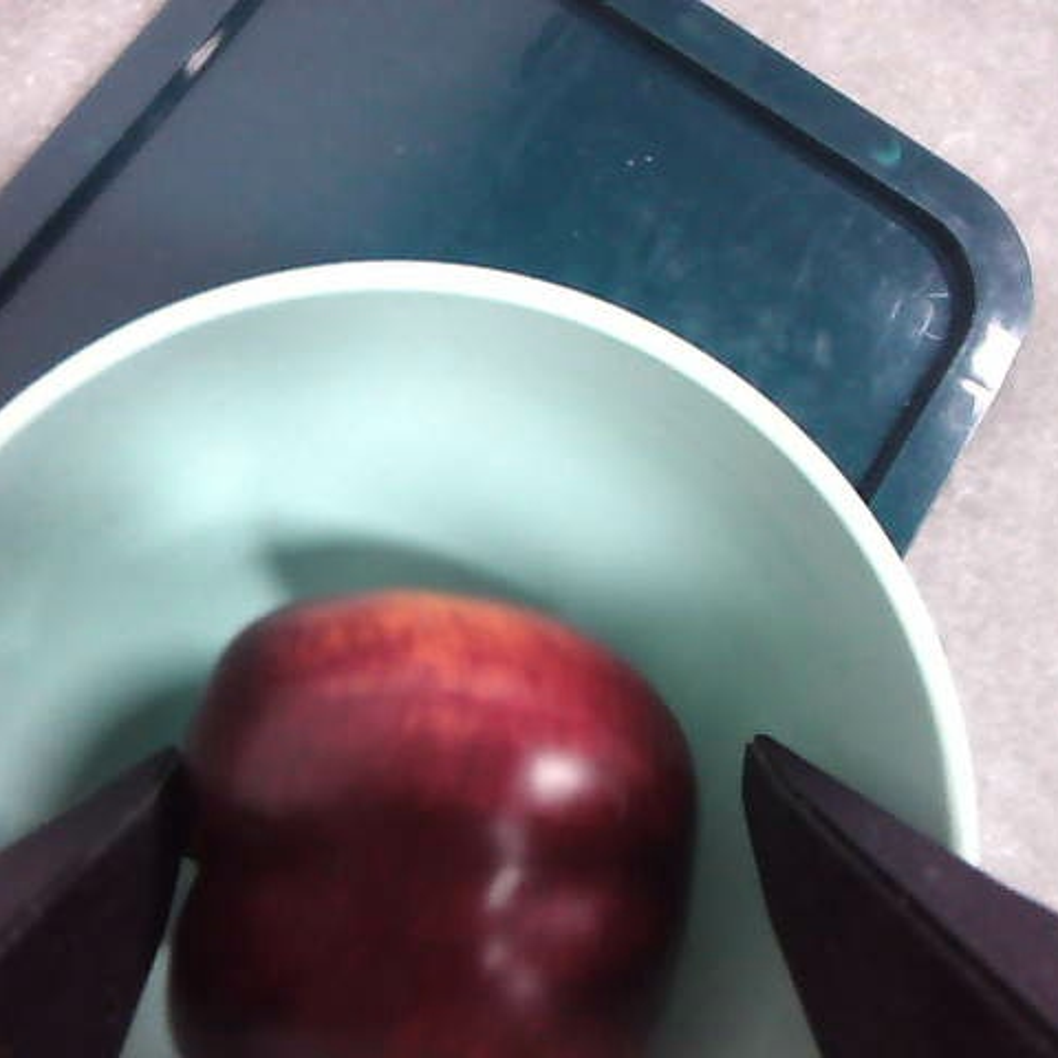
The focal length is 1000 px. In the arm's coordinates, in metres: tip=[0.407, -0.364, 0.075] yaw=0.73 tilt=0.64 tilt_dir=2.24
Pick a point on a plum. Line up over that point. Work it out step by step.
Plum: at (433, 838)
Where the gripper would land: (478, 770)
Gap right in the picture: about -0.005 m
Gap up in the picture: about -0.007 m
Picture right, in the arm's axes = (cos(yaw), sin(yaw)) = (cos(0.73), sin(0.73)) = (0.745, 0.667)
Picture up, in the arm's axes = (-sin(yaw), cos(yaw)) = (-0.667, 0.745)
Move = gap right * picture right + gap up * picture up = -0.005 * (0.745, 0.667) + (-0.007) * (-0.667, 0.745) = (0.001, -0.009) m
Goal = tip + move = (0.407, -0.364) + (0.001, -0.009) = (0.408, -0.373) m
Length of the move = sqrt(0.001^2 + (-0.009)^2) = 0.009 m
Lined up to begin with (within 0.02 m)? 0.009 < 0.02, so yes
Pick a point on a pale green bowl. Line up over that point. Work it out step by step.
Pale green bowl: at (411, 397)
Where the gripper would land: (478, 770)
Gap right in the picture: about -0.008 m
Gap up in the picture: about 0.048 m
Picture right, in the arm's axes = (cos(yaw), sin(yaw)) = (cos(0.73), sin(0.73)) = (0.745, 0.667)
Picture up, in the arm's axes = (-sin(yaw), cos(yaw)) = (-0.667, 0.745)
Move = gap right * picture right + gap up * picture up = -0.008 * (0.745, 0.667) + 0.048 * (-0.667, 0.745) = (-0.038, 0.030) m
Goal = tip + move = (0.407, -0.364) + (-0.038, 0.030) = (0.369, -0.334) m
Length of the move = sqrt((-0.038)^2 + 0.030^2) = 0.048 m
Lined up to begin with (within 0.02 m)? 0.048 >= 0.02, so no
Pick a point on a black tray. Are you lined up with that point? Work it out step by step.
Black tray: at (631, 155)
Where the gripper would land: (478, 770)
Gap right in the picture: about 0.031 m
Gap up in the picture: about 0.112 m
Picture right, in the arm's axes = (cos(yaw), sin(yaw)) = (cos(0.73), sin(0.73)) = (0.745, 0.667)
Picture up, in the arm's axes = (-sin(yaw), cos(yaw)) = (-0.667, 0.745)
Move = gap right * picture right + gap up * picture up = 0.031 * (0.745, 0.667) + 0.112 * (-0.667, 0.745) = (-0.052, 0.104) m
Goal = tip + move = (0.407, -0.364) + (-0.052, 0.104) = (0.355, -0.260) m
Length of the move = sqrt((-0.052)^2 + 0.104^2) = 0.116 m
Lined up (within 0.02 m)? 0.116 >= 0.02, so no
